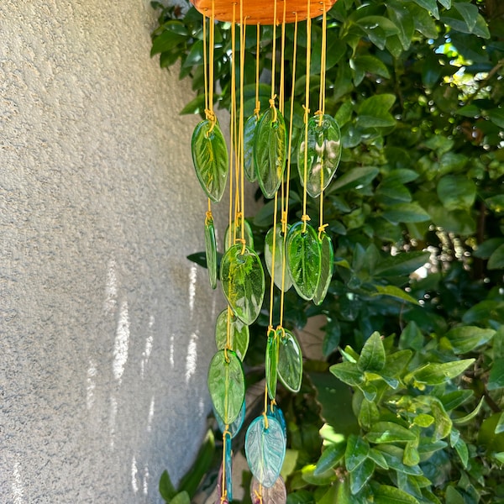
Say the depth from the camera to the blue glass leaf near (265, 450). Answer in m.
0.695 metres.

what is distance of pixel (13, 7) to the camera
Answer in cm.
81.7 centimetres.

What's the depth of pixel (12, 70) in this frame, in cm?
82.4 centimetres.

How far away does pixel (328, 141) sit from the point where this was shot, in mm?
710 millimetres.

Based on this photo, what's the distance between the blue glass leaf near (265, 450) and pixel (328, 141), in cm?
28.9 centimetres.

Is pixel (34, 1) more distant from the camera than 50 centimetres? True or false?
True.

